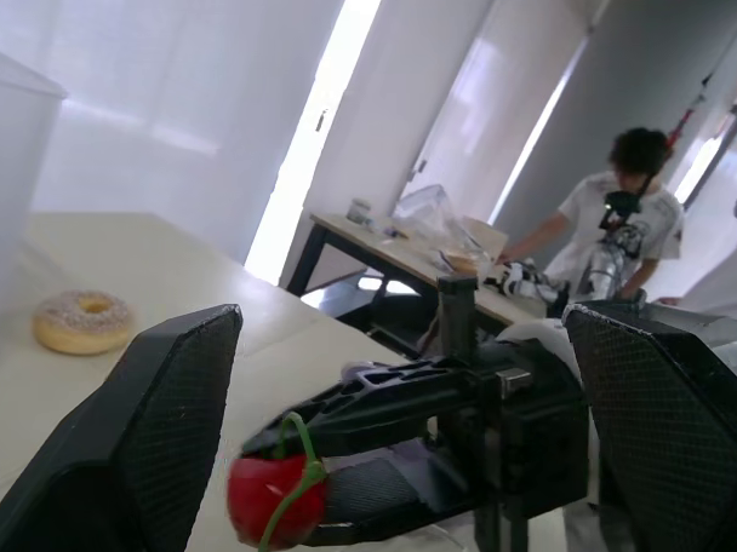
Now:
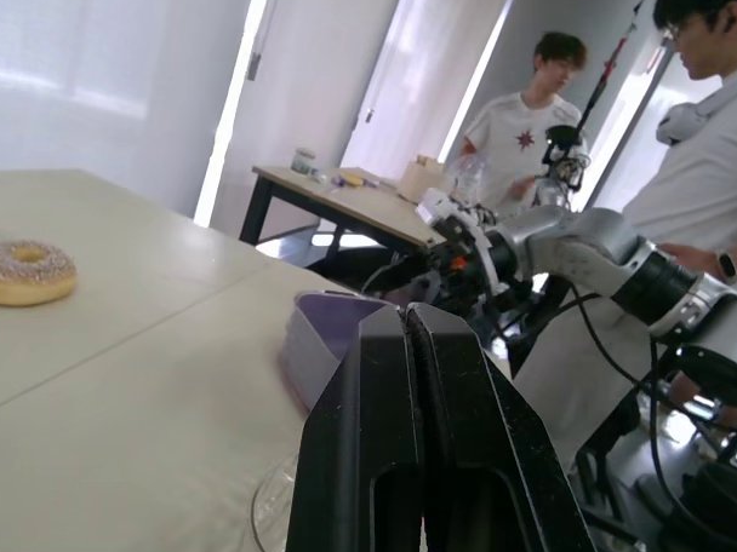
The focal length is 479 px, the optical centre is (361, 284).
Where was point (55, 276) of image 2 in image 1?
[115, 328]
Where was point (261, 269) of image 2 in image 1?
[307, 325]
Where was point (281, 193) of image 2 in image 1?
[335, 240]
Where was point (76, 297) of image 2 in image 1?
hidden
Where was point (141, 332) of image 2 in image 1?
hidden
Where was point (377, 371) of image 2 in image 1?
on the gripper
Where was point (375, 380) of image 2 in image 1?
on the gripper
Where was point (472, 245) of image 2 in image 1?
moved
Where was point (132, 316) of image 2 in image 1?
hidden
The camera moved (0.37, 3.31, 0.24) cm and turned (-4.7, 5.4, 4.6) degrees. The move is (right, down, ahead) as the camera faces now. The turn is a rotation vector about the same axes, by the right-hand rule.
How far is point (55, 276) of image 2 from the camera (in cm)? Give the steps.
In image 1: (115, 328)
Lens distortion: small
Without the rotation = (115, 328) rotated by (4.7, -5.4, -4.6) degrees = (60, 312)
Parallax in y = 312 - 276 = 36 px
Pixels from centre = 312 - 284 = 28 px
Depth = (focal length * move down - pixels from centre * move ahead) / parallax = (479 * 3.31 - 28 * 0.24) / 36 = (1585.49 - 6.72) / 36 = 1578.77 / 36 = 43.9 cm
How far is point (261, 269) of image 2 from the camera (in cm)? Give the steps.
In image 1: (307, 325)
Lens distortion: small
Without the rotation = (307, 325) rotated by (4.7, -5.4, -4.6) degrees = (263, 292)
Parallax in y = 292 - 269 = 23 px
Pixels from centre = 292 - 284 = 8 px
Depth = (focal length * move down - pixels from centre * move ahead) / parallax = (479 * 3.31 - 8 * 0.24) / 23 = (1585.49 - 1.92) / 23 = 1583.57 / 23 = 68.9 cm
